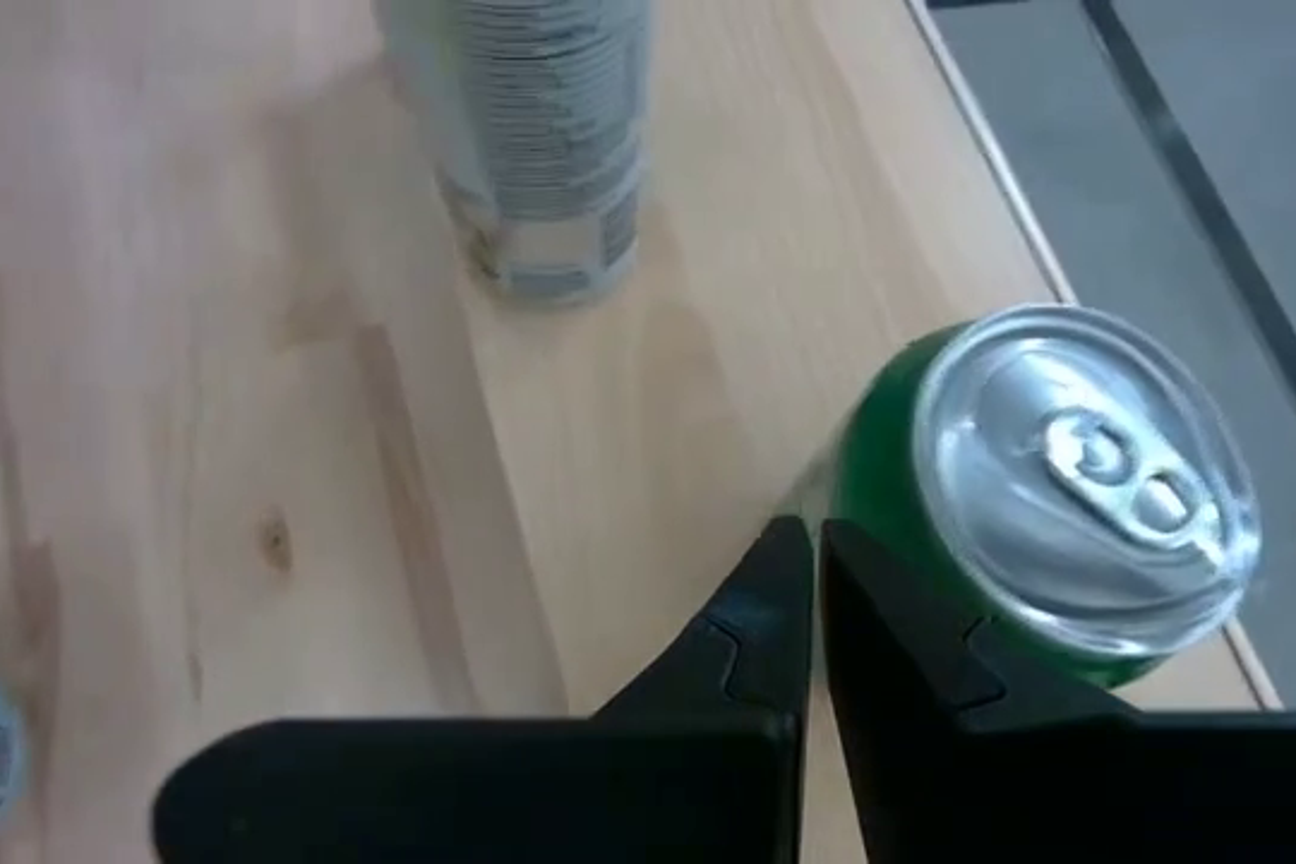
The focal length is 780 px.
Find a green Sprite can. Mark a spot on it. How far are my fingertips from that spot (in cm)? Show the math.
Where the fingertips would meet: at (835, 562), depth ≈ 10.9 cm
Green Sprite can: at (1040, 469), depth ≈ 11.5 cm
Forward = object depth - fingertip depth = 11.5 - 10.9 = 0.6 cm
Right of the fingertips ≈ 3.1 cm
Down from the fingertips ≈ -1.3 cm
Straight-line distance = sqrt(forward^2 + right^2 + down^2) = sqrt(0.6^2 + 3.1^2 + (-1.3)^2) = 3.4 cm
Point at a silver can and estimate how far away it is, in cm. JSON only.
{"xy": [524, 70], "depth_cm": 14.8}
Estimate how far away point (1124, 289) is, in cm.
135.3
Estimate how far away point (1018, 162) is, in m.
1.406
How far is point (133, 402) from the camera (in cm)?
25.5
